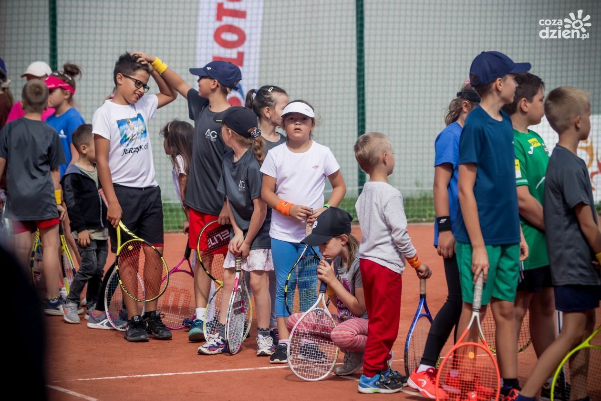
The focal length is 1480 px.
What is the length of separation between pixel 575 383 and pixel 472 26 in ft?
63.3

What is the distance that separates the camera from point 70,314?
38.8 feet

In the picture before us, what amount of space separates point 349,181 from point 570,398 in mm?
18013

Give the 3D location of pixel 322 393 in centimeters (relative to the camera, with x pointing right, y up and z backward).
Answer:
(12, -106, -816)

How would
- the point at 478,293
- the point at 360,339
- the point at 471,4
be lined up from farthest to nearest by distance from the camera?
the point at 471,4, the point at 360,339, the point at 478,293

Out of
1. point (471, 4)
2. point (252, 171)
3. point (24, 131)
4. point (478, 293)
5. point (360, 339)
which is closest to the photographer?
point (478, 293)

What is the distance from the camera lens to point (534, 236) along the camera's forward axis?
7730 millimetres

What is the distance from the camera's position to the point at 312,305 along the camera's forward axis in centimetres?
934

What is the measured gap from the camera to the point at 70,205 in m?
11.6

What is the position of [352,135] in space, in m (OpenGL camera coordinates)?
(0.91, 1.13, -25.72)

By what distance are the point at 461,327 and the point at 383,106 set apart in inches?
734

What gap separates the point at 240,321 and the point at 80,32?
15.0 metres

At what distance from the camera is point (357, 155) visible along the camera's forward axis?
27.0 ft

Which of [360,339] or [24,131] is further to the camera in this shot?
[24,131]

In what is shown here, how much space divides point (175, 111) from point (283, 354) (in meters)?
15.9

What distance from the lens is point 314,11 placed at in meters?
25.2

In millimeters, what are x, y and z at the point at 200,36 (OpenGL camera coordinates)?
(-1634, 2680, -24250)

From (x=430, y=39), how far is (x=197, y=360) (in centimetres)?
1654

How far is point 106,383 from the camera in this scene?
867cm

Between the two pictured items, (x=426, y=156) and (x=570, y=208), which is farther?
(x=426, y=156)

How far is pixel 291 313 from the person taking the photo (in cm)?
930

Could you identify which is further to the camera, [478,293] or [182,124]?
[182,124]

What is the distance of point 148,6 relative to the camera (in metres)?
24.5
